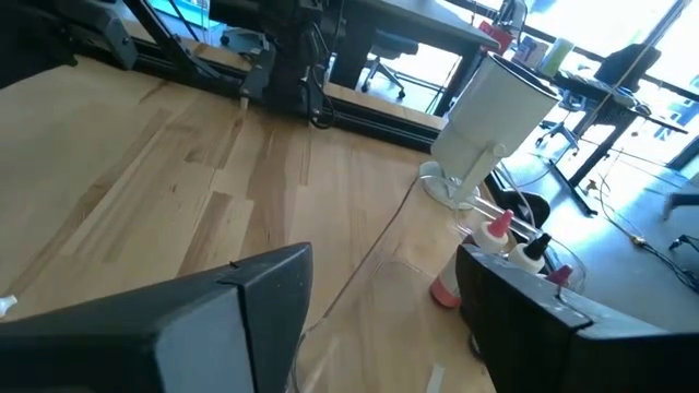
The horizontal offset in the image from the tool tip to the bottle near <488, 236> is eleven centimetres right.
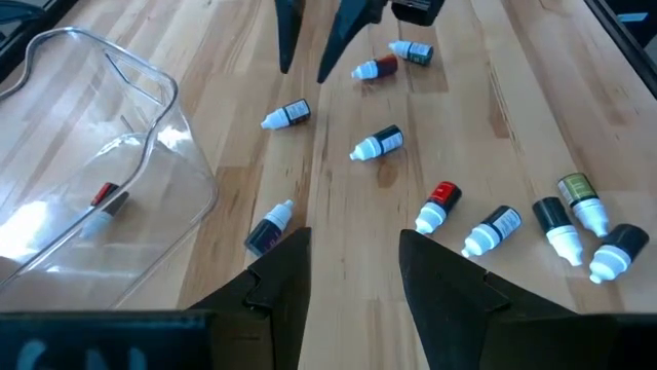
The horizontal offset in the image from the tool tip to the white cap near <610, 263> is seventeen centimetres right.
